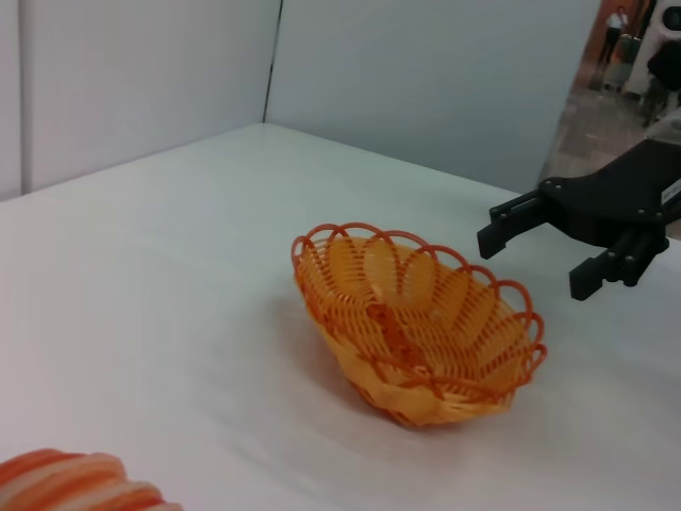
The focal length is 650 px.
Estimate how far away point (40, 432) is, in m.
0.279
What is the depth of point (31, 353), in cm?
32.5
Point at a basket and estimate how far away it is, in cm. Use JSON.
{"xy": [415, 319], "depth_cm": 40.0}
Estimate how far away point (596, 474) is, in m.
0.325
